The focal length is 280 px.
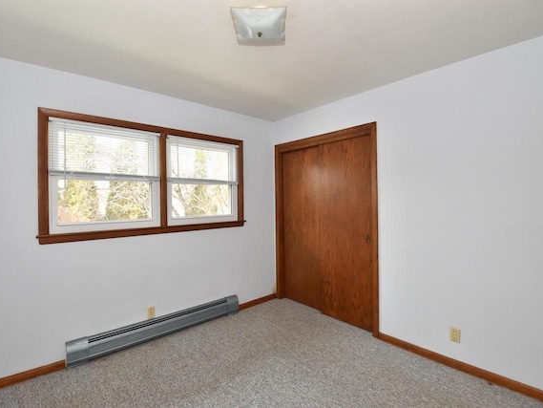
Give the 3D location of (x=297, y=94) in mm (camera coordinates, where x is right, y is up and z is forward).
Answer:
(257, 1111, 2806)

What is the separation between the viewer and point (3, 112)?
6.50ft

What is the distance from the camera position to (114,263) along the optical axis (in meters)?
2.48

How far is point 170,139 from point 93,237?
3.91ft

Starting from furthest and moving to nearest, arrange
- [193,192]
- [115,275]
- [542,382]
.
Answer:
[193,192] > [115,275] > [542,382]

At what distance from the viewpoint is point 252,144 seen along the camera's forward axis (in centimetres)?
359

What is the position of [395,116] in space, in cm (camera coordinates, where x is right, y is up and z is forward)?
(115, 81, 260)

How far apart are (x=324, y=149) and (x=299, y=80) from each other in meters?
0.99

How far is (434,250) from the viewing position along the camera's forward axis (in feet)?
7.82

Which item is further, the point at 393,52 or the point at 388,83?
the point at 388,83

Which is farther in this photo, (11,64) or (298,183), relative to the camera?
(298,183)

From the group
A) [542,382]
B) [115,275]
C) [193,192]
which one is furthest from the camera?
[193,192]

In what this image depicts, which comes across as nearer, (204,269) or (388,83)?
(388,83)

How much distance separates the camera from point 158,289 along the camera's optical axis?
2.75 meters

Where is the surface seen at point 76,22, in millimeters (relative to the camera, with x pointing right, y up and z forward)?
(-1169, 1087, 1615)

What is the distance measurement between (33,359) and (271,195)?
9.38 feet

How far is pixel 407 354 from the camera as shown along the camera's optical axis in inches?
96.1

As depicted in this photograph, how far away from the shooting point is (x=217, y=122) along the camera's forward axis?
323 centimetres

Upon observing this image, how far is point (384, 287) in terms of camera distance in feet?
8.90

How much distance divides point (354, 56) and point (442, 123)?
0.92m

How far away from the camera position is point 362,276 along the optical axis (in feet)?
9.67

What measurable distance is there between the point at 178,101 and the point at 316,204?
1.95m

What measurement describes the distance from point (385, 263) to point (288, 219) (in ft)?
4.71
